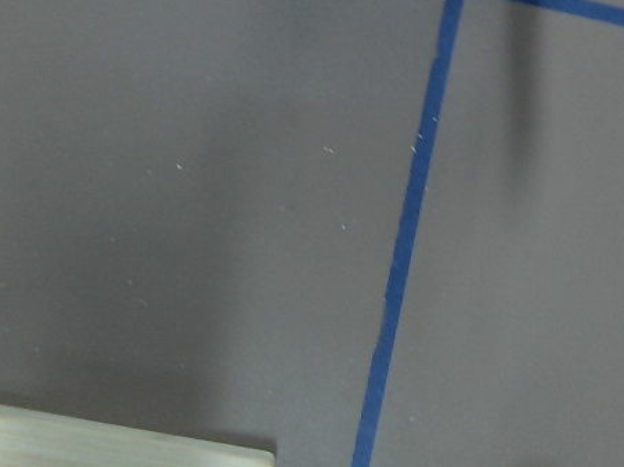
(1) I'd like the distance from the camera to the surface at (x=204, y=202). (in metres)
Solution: 0.341
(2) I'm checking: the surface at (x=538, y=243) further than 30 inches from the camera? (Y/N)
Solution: N
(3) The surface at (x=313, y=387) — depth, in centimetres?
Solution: 34.4
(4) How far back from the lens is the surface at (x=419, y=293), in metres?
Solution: 0.343
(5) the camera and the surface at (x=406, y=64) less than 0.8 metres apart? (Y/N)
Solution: Y
